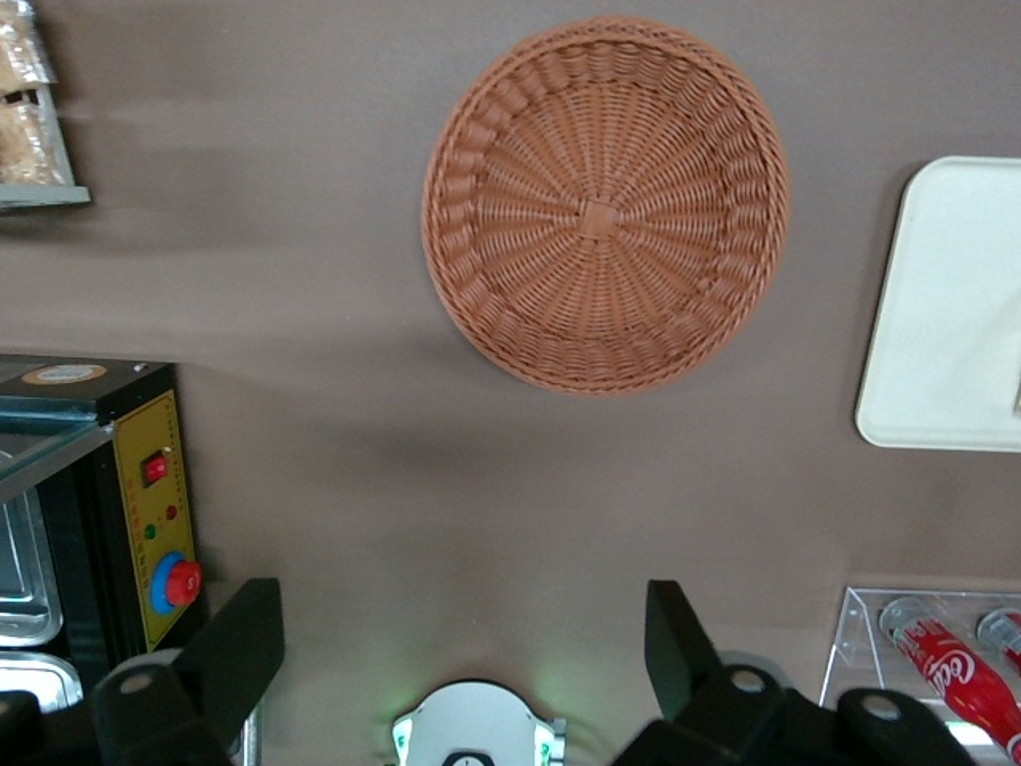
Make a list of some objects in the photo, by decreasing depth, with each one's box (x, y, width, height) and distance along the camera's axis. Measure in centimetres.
- clear plastic bin: [820, 587, 201, 179], 68.7 cm
- white plastic tray: [857, 156, 164, 296], 58.3 cm
- silver metal tray: [0, 651, 83, 62], 56.5 cm
- red soda bottle: [879, 597, 142, 167], 55.1 cm
- round wicker basket: [423, 16, 365, 378], 53.7 cm
- gray rack: [0, 85, 91, 126], 52.2 cm
- black yellow oven: [0, 356, 207, 337], 51.9 cm

